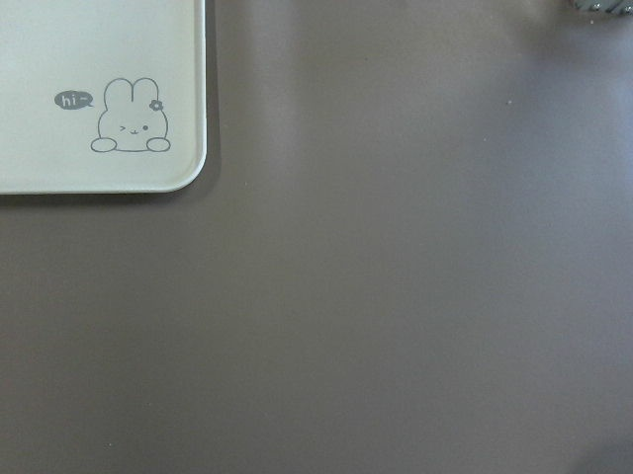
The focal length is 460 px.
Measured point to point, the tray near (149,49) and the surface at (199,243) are 0.166 m apart.
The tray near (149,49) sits 0.376 m from the camera.
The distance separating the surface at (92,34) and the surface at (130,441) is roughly 0.319 m.
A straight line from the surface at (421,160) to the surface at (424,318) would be 0.131 m long.
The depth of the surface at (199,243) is 0.355 m.
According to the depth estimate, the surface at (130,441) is 0.325 m from the camera.
